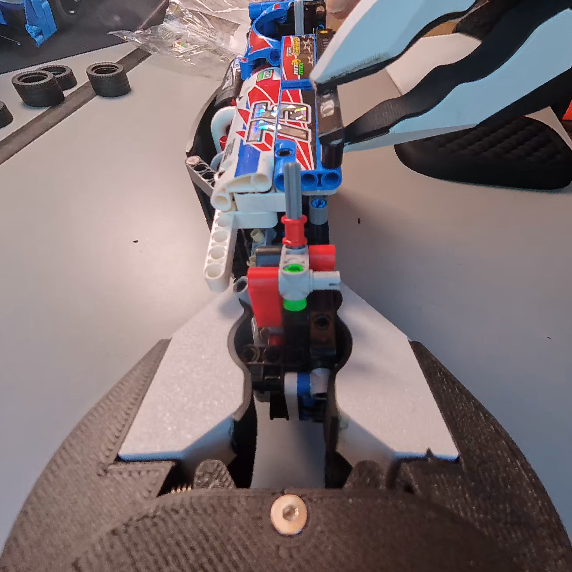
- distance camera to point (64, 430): 15.5 cm
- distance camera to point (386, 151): 34.3 cm
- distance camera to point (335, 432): 7.0 cm
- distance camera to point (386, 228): 26.4 cm
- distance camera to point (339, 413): 6.9 cm
